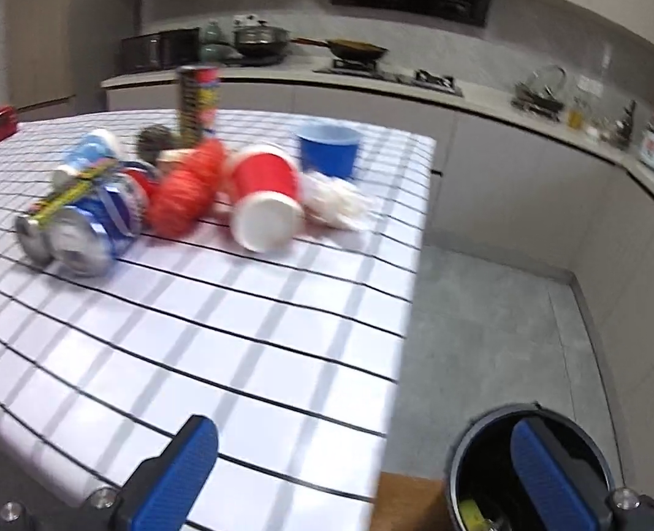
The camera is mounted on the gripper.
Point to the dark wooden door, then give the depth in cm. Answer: No dark wooden door in this image
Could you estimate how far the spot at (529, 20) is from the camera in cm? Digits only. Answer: 140.4
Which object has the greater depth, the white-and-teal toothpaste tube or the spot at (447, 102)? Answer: No white-and-teal toothpaste tube visible
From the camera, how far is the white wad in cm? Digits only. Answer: 30.2
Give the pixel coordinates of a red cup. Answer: (265, 198)
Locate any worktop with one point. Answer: (225, 327)
